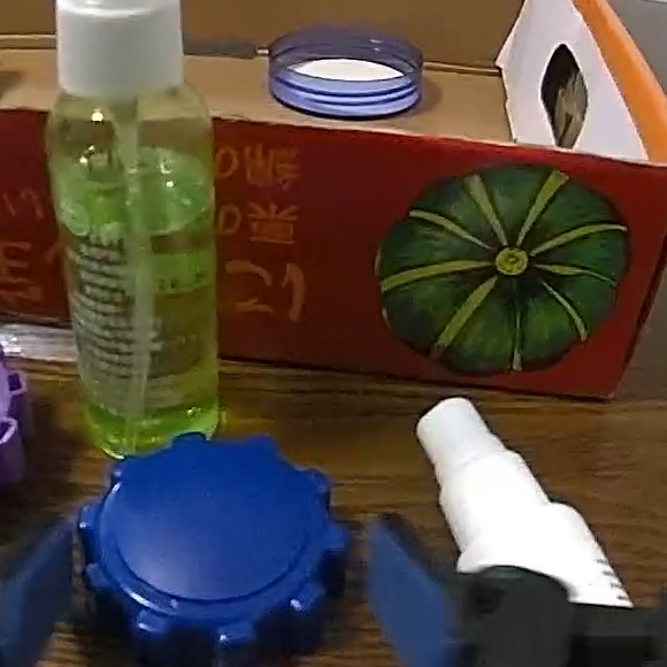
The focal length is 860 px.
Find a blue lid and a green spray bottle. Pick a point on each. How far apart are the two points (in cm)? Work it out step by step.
Blue lid: at (211, 545), depth ≈ 16.0 cm
Green spray bottle: at (128, 130), depth ≈ 15.0 cm
Gap in the image plane ≈ 7.8 cm
Depth gap = 16.0 - 15.0 = 1.0 cm
Total distance = sqrt(gap in the image plane^2 + depth gap^2) = sqrt(7.8^2 + 1.0^2) = 7.9 cm
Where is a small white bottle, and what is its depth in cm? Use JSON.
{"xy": [505, 524], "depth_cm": 15.3}
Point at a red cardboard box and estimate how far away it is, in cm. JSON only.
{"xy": [492, 234], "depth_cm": 18.5}
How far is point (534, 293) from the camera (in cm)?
19.3
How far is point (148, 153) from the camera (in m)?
0.153
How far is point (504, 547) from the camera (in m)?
0.149
